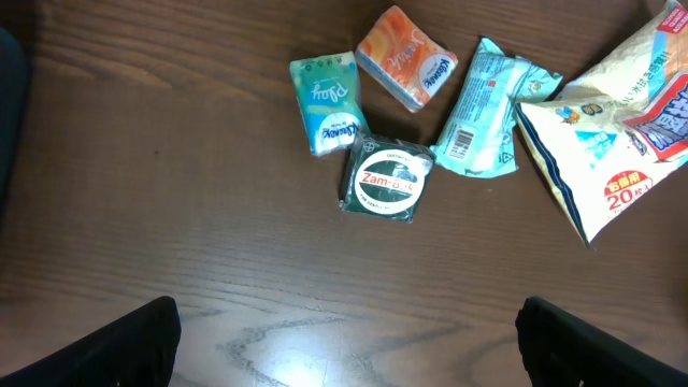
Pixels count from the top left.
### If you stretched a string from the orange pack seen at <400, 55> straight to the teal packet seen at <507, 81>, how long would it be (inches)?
I get 3.7 in.

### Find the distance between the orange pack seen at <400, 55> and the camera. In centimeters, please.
Roughly 28.2 cm.

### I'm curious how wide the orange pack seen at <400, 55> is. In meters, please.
About 0.072 m across.

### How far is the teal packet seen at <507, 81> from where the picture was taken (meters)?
0.292 m from the camera.

